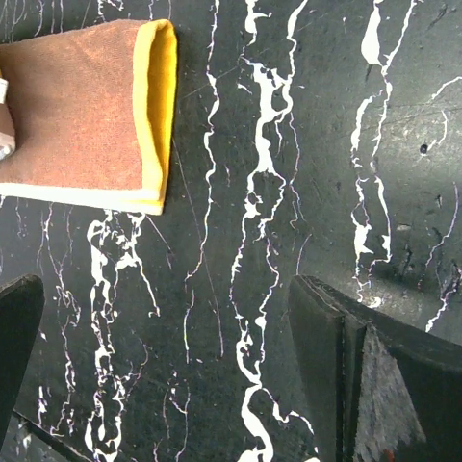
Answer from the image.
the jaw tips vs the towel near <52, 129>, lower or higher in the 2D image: lower
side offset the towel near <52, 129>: left 3.8 inches
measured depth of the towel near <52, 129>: 13.1 inches
